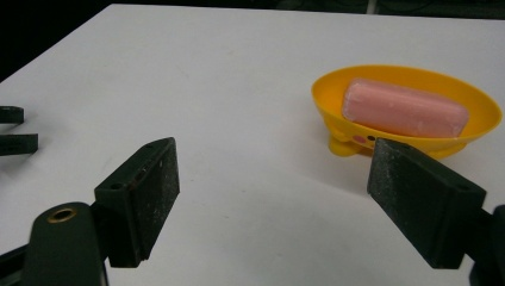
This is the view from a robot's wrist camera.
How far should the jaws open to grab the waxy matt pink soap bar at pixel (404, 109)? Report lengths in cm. Somewhere near 3.1 cm.
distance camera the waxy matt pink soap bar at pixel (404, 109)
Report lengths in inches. About 6.7 in from the camera.
